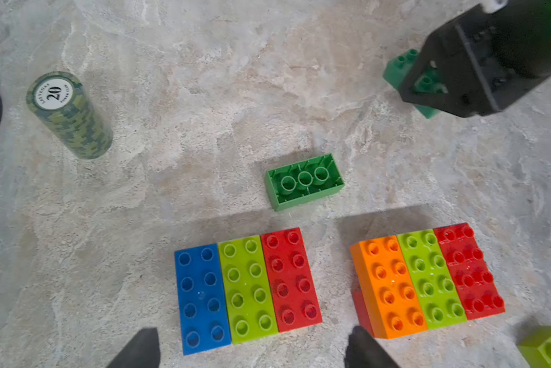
If objects are stored in an array ordered by image column, with index 0 at the left, which gets index 0: the blue brick at <203, 316> or the orange brick at <396, 316>?
A) the orange brick B) the blue brick

B

Panning which way, left or right, would be sensible if you want the orange brick at <396, 316> centred in the shot?
A) right B) left

A

